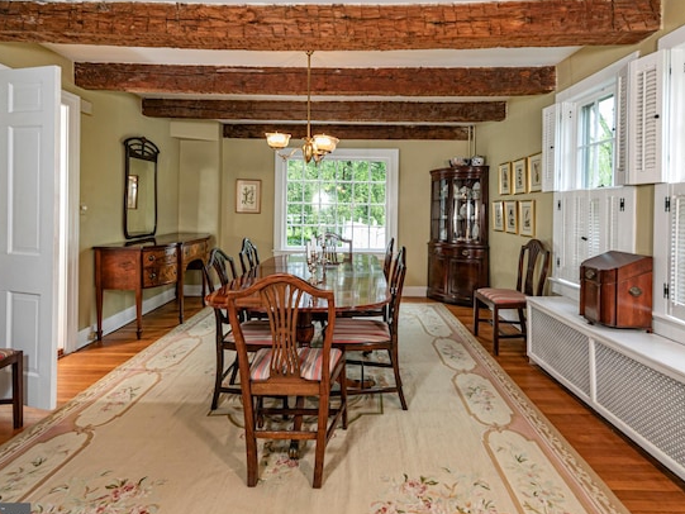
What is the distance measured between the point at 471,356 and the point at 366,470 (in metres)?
2.10

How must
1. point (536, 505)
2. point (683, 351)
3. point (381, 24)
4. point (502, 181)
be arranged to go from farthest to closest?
1. point (502, 181)
2. point (381, 24)
3. point (683, 351)
4. point (536, 505)

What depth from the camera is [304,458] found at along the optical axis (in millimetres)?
2429

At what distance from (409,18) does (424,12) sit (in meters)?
0.10

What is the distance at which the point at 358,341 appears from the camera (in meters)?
2.86

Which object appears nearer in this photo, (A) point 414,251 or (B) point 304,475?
(B) point 304,475

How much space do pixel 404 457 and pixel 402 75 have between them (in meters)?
3.34

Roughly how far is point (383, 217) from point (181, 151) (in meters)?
3.03

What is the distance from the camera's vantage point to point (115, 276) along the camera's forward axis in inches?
183

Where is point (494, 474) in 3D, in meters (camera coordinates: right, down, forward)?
(0.70, 0.99, 2.27)

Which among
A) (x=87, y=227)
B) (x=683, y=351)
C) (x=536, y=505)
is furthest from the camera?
(x=87, y=227)

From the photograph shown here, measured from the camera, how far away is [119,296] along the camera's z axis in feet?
17.3

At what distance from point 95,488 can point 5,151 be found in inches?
80.4

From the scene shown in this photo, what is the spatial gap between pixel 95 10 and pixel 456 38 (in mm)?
2122

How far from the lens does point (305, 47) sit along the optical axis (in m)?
3.13

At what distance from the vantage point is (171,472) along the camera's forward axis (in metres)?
2.28

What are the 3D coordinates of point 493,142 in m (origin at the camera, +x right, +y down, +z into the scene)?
(1.89, -1.44, 6.27)

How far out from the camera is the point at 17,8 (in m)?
2.92

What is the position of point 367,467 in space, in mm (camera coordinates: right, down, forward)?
(119, 988, 2334)

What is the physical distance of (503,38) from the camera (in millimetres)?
2950

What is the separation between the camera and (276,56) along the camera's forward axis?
4.17 metres

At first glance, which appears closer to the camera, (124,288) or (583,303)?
(583,303)
